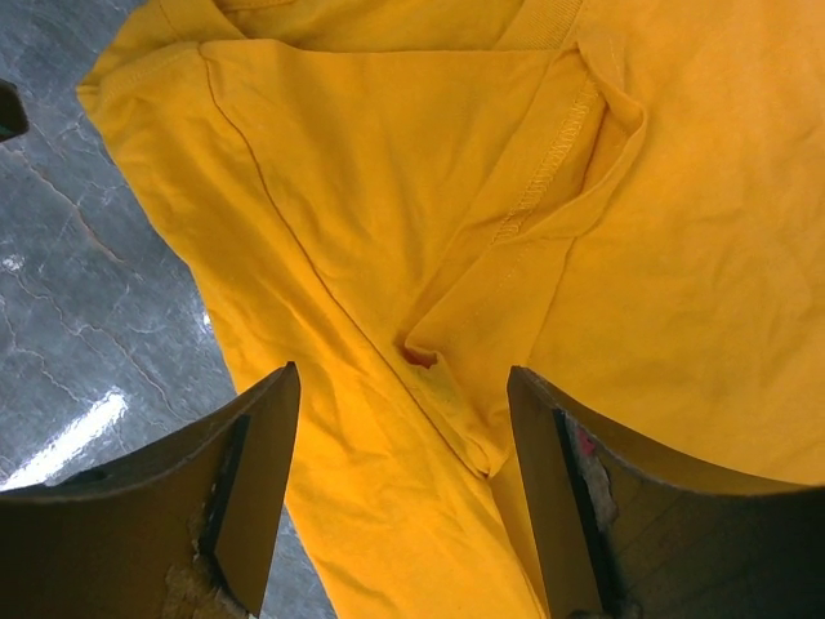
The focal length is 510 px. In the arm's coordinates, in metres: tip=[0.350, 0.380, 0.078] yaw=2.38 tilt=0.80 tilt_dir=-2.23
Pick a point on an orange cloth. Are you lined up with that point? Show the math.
Orange cloth: at (417, 199)
Spot straight below the gripper: (411, 367)
Error right in the image ≈ -0.001 m
Error up in the image ≈ 0.060 m
Image right, in the arm's axes = (cos(yaw), sin(yaw)) = (cos(2.38), sin(2.38)) = (-0.724, 0.690)
Image up, in the arm's axes = (-sin(yaw), cos(yaw)) = (-0.690, -0.724)
Move = error right × image right + error up × image up = -0.001 × (-0.724, 0.690) + 0.060 × (-0.690, -0.724) = (-0.041, -0.044) m
Target = tip + move = (0.350, 0.380) + (-0.041, -0.044) = (0.309, 0.336) m
Length of the move = √((-0.041)² + (-0.044)²) = 0.060 m
Lined up (within 0.02 m)? 0.060 ≥ 0.02, so no
